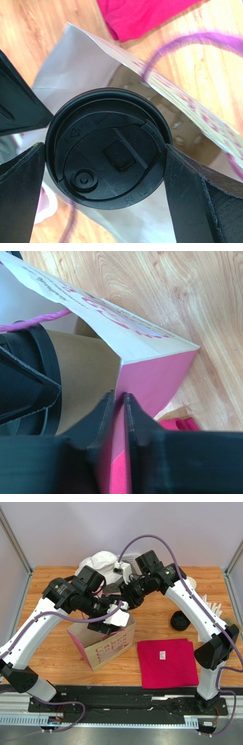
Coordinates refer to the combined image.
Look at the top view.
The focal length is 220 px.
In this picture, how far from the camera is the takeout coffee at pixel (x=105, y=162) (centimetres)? 13.7
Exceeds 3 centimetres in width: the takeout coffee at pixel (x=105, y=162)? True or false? True.
